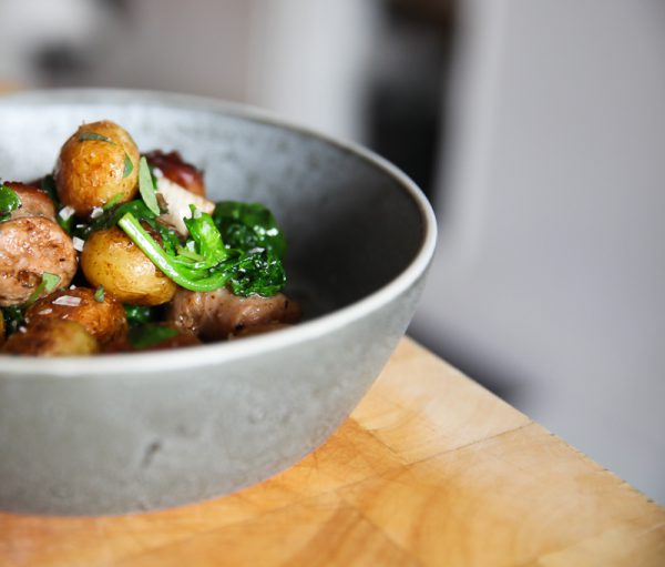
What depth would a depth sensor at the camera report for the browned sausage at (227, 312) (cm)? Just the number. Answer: 46.7
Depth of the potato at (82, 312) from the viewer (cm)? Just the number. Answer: 43.7
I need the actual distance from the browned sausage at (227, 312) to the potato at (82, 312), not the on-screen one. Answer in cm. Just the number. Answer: 5.5
